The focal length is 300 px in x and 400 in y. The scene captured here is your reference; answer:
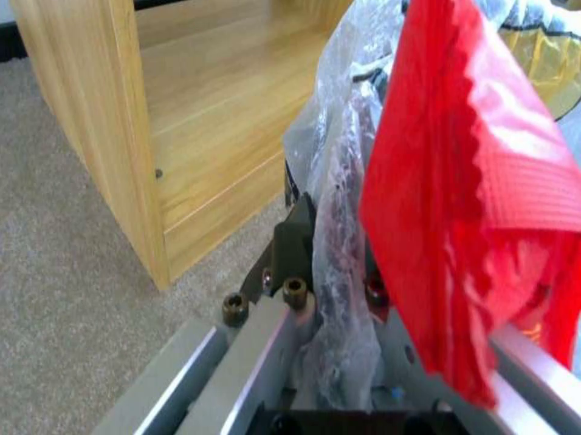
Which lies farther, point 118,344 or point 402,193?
point 118,344

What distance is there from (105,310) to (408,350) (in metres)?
0.410

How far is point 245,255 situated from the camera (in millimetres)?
469

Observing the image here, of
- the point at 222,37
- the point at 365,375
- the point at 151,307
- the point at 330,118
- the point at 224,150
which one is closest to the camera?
the point at 365,375

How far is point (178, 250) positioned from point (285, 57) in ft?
1.477

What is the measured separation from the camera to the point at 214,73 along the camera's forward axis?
0.596 meters

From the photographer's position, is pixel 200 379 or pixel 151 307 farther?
pixel 151 307

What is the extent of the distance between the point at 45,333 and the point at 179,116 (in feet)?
0.961

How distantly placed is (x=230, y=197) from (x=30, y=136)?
0.366 metres

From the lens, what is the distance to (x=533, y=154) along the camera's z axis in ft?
0.192

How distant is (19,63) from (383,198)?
778 mm

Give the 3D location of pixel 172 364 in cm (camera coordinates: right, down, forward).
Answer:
(-2.9, 2.7, 7.1)

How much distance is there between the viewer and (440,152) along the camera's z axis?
6.4cm

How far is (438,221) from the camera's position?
0.065 m

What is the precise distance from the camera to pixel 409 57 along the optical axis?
7.1 cm

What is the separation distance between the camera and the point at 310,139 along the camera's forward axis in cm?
15.8

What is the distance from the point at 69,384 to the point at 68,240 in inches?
6.30

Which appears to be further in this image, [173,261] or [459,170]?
[173,261]

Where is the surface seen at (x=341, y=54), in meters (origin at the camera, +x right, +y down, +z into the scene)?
(0.025, -0.059, 0.142)

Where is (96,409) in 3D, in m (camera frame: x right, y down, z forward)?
(-0.216, 0.161, 0.324)

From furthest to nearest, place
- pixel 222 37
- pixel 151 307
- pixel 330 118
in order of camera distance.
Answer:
1. pixel 222 37
2. pixel 151 307
3. pixel 330 118

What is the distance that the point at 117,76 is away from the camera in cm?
22.7

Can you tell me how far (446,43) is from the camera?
0.207 feet
